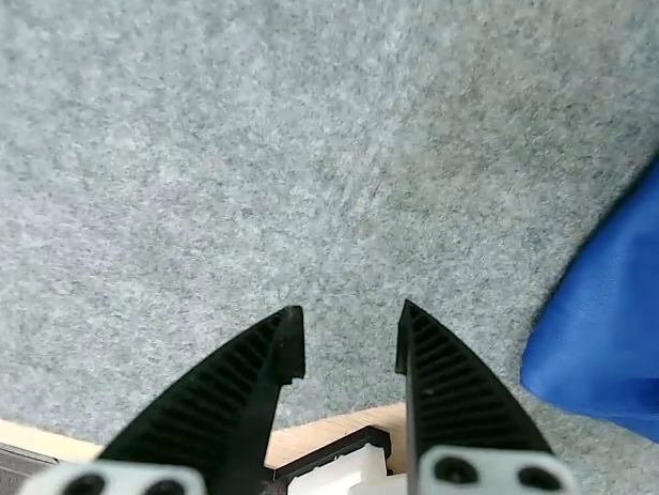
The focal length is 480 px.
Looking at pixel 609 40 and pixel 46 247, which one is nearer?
pixel 609 40

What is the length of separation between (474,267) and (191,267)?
0.388ft

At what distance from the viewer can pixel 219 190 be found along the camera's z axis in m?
0.186

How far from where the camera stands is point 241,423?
0.090 metres

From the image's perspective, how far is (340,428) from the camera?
25.0cm

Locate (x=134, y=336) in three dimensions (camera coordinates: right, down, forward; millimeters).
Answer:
(-88, 40, 217)

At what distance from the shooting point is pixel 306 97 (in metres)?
0.170

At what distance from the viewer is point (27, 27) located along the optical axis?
15.7 cm

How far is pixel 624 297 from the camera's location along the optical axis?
0.202m

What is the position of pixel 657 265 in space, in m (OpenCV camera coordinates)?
(0.130, 0.007, 0.196)

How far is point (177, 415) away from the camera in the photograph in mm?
90

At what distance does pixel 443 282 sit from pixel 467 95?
7.7 cm

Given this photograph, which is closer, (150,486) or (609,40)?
(150,486)

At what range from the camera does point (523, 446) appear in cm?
7.9

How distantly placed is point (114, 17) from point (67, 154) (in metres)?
0.053

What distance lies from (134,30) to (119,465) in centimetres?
13.8

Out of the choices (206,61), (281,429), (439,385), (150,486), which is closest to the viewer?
(150,486)

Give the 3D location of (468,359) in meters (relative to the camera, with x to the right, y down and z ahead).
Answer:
(0.028, 0.023, 0.100)

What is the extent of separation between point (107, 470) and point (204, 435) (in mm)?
17

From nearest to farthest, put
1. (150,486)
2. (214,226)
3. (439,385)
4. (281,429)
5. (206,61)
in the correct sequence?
1. (150,486)
2. (439,385)
3. (206,61)
4. (214,226)
5. (281,429)

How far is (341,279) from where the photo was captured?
8.07 inches

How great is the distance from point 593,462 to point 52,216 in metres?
0.289

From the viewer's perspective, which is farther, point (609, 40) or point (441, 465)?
point (609, 40)
